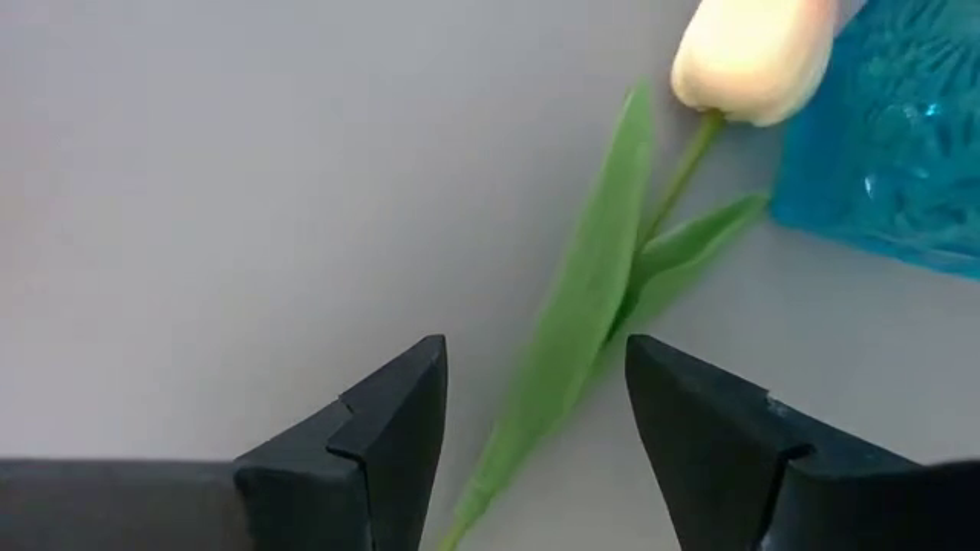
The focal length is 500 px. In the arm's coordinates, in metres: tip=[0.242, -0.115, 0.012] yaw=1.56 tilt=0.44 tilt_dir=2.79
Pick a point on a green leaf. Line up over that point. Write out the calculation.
Green leaf: pixel (548, 381)
Going straight down, the gripper lands at: (534, 364)
Error right in the image: about 0.004 m
Error up in the image: about -0.004 m
Image right, in the arm's axes = (cos(yaw), sin(yaw)) = (cos(1.56), sin(1.56)) = (0.011, 1.000)
Image up, in the arm's axes = (-sin(yaw), cos(yaw)) = (-1.000, 0.011)
Move = error right * image right + error up * image up = 0.004 * (0.011, 1.000) + (-0.004) * (-1.000, 0.011) = (0.004, 0.004) m
Goal = tip + move = (0.242, -0.115) + (0.004, 0.004) = (0.246, -0.111) m
Distance to move = sqrt(0.004^2 + 0.004^2) = 0.006 m
Lined up before the move (within 0.02 m)? 0.006 < 0.02, so yes
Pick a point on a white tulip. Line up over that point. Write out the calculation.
White tulip: pixel (754, 54)
Going straight down, the gripper lands at: (534, 364)
Error right in the image: about 0.038 m
Error up in the image: about 0.063 m
Image right, in the arm's axes = (cos(yaw), sin(yaw)) = (cos(1.56), sin(1.56)) = (0.011, 1.000)
Image up, in the arm's axes = (-sin(yaw), cos(yaw)) = (-1.000, 0.011)
Move = error right * image right + error up * image up = 0.038 * (0.011, 1.000) + 0.063 * (-1.000, 0.011) = (-0.063, 0.039) m
Goal = tip + move = (0.242, -0.115) + (-0.063, 0.039) = (0.179, -0.076) m
Distance to move = sqrt((-0.063)^2 + 0.039^2) = 0.074 m
Lined up before the move (within 0.02 m)? 0.074 >= 0.02, so no
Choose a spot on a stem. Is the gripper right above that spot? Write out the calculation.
Stem: pixel (712, 120)
Going straight down, the gripper lands at: (534, 364)
Error right in the image: about 0.041 m
Error up in the image: about 0.057 m
Image right, in the arm's axes = (cos(yaw), sin(yaw)) = (cos(1.56), sin(1.56)) = (0.011, 1.000)
Image up, in the arm's axes = (-sin(yaw), cos(yaw)) = (-1.000, 0.011)
Move = error right * image right + error up * image up = 0.041 * (0.011, 1.000) + 0.057 * (-1.000, 0.011) = (-0.057, 0.042) m
Goal = tip + move = (0.242, -0.115) + (-0.057, 0.042) = (0.185, -0.073) m
Distance to move = sqrt((-0.057)^2 + 0.042^2) = 0.071 m
Lined up (within 0.02 m)? 0.071 >= 0.02, so no
